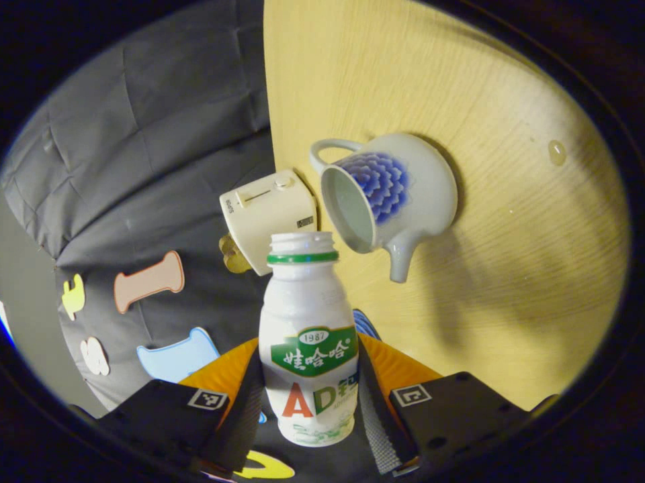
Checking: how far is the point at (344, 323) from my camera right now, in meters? 0.105 meters
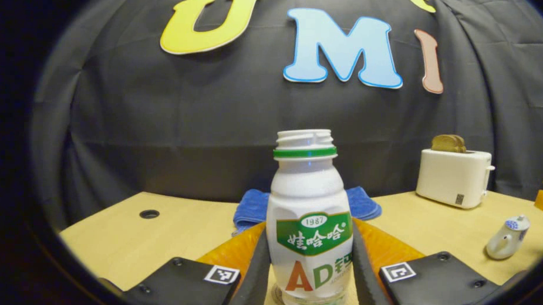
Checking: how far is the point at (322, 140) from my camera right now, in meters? 0.104 meters
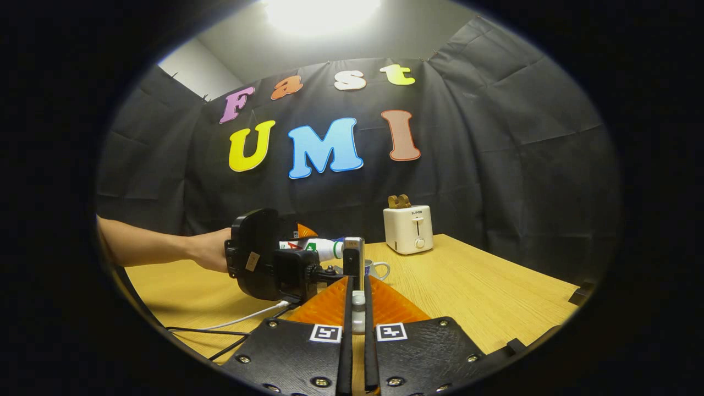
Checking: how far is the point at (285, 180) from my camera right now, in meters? 0.763 meters
